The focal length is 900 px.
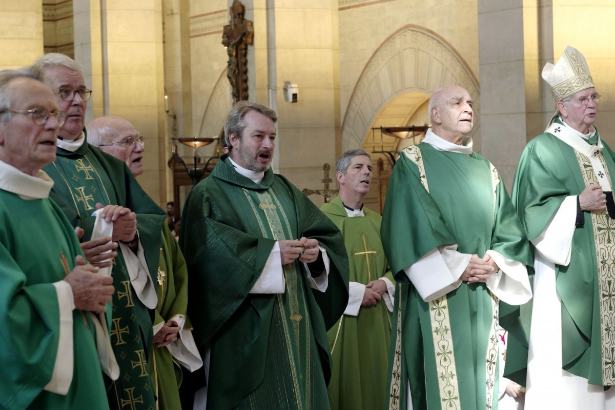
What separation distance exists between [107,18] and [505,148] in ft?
19.6

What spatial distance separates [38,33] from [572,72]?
8.34m

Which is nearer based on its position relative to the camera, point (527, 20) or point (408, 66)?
point (527, 20)

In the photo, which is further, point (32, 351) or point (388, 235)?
point (388, 235)

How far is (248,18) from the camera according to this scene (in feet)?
33.5

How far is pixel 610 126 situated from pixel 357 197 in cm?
289

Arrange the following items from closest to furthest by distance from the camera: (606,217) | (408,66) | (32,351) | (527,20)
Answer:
(32,351)
(606,217)
(527,20)
(408,66)

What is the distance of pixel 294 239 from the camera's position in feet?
14.2

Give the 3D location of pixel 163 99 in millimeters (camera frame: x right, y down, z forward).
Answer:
(-1853, -1354, 11586)

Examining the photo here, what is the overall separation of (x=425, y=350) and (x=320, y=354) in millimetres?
603

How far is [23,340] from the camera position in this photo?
2717mm

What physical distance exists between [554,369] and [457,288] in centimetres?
93

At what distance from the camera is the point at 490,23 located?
7824 millimetres

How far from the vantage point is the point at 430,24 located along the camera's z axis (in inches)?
562

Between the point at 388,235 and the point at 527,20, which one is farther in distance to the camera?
the point at 527,20

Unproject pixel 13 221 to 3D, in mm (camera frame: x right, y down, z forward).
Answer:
(-921, 53, 2816)

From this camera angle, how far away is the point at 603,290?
5137 millimetres

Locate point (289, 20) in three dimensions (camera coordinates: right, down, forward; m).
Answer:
(-0.20, -2.07, 10.11)

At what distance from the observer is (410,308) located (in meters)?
4.82

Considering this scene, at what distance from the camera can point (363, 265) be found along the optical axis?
5.62 m

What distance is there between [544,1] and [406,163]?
3431mm

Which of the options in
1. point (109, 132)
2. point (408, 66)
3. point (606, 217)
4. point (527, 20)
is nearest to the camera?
point (109, 132)

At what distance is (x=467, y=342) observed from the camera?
4.72m
